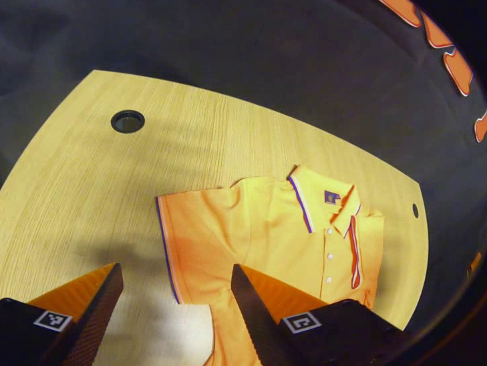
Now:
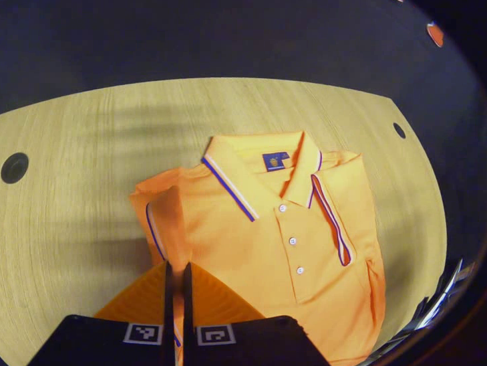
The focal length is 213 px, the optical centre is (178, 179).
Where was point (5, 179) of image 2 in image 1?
[114, 127]
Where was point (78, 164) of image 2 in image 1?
[193, 143]
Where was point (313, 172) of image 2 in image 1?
[353, 215]
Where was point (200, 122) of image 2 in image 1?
[288, 151]
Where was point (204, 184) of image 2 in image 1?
[287, 195]
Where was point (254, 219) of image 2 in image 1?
[311, 232]
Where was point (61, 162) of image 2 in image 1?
[177, 136]
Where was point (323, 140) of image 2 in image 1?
[362, 196]
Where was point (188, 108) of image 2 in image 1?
[283, 137]
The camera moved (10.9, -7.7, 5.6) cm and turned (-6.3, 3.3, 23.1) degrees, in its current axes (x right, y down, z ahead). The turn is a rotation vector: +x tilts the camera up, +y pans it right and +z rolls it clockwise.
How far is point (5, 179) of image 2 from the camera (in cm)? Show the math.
Match in image 1: (114, 127)
Lens distortion: too large to triangulate
Depth by eye ≈ 25.9 cm
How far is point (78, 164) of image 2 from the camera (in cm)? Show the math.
Match in image 1: (193, 143)
Lens distortion: too large to triangulate
Depth by eye ≈ 27.4 cm
